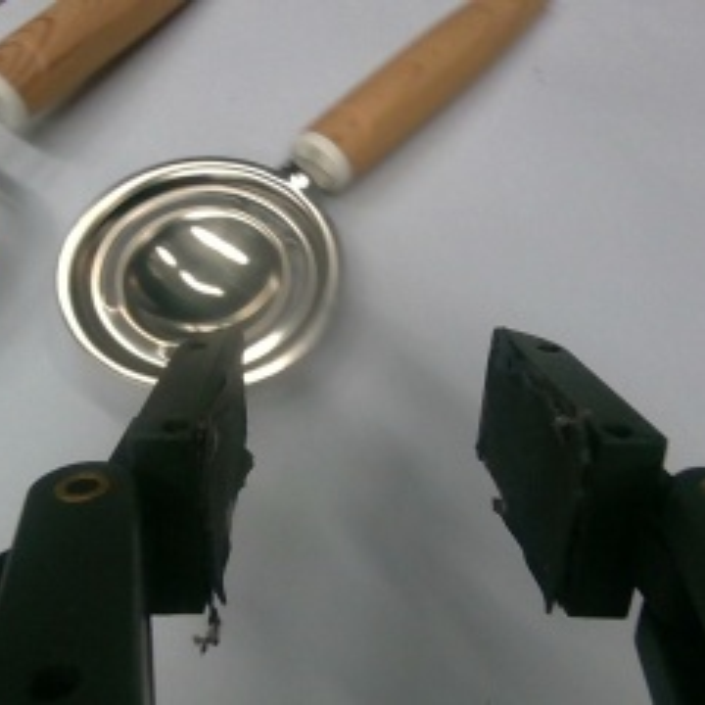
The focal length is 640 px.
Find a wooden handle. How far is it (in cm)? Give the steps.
Location: (383, 110)
Opposite edges: (398, 55), (441, 107)
Apparent size = sqrt((441 - 398)^2 + (107 - 55)^2) = 67 px
Physical size: about 2.0 cm
Depth = focal length * physical size / apparent size = 640 * 2.0 / 67 = 19.1 cm
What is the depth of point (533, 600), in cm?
14.7
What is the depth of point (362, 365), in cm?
17.1
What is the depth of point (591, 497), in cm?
7.2
